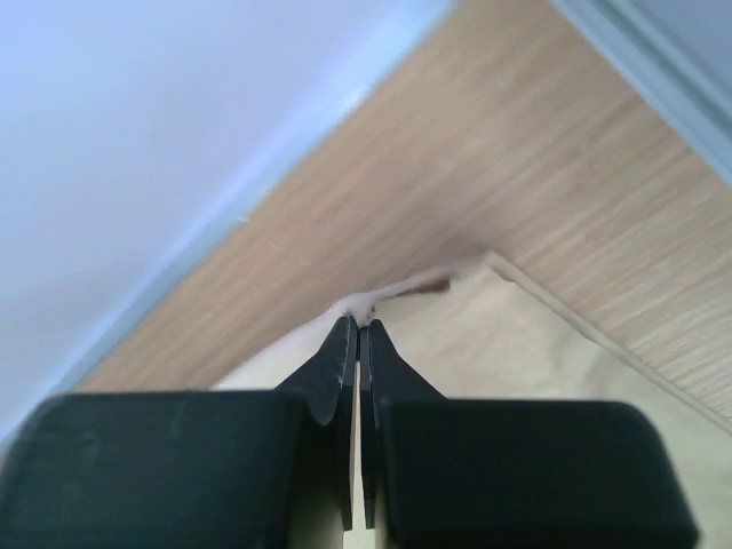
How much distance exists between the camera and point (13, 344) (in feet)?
1.65

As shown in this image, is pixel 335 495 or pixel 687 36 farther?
pixel 687 36

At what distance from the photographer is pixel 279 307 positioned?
17.89 inches

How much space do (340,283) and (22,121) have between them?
26.5 centimetres

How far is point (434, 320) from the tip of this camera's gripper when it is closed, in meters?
0.24

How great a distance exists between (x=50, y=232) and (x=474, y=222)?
0.37 metres

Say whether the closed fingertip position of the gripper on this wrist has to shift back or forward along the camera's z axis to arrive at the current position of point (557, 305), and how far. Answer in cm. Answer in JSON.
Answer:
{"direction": "forward", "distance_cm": 18.2}

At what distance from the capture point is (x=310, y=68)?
387mm

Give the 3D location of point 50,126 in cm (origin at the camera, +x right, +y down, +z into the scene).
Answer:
(-22.2, -10.4, 31.1)

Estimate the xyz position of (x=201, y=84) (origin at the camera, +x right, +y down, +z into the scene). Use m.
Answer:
(-0.129, -0.147, 0.345)

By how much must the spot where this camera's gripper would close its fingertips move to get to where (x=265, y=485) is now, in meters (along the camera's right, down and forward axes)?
(-0.005, -0.002, -0.116)

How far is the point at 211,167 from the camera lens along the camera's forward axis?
1.406ft

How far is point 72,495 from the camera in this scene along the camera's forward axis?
3.0cm

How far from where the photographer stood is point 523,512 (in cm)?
3.0

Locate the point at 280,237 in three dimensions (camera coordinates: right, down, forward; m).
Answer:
(-0.088, -0.037, 0.456)

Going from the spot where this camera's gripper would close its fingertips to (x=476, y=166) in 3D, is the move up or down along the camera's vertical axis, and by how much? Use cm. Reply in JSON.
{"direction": "up", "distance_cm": 10.5}

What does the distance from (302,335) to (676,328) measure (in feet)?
1.01

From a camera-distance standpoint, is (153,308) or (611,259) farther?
(153,308)

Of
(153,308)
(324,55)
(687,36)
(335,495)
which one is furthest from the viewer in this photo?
(153,308)

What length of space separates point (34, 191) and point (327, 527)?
1.286 ft

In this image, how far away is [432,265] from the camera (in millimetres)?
379

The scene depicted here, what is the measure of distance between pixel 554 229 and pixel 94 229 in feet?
1.33

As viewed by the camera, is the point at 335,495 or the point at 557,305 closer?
the point at 335,495

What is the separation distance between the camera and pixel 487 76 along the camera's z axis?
1.184 feet

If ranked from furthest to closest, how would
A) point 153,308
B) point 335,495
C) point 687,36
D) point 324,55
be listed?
point 153,308, point 324,55, point 687,36, point 335,495

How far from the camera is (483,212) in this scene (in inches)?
14.16

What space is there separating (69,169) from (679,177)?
447 mm
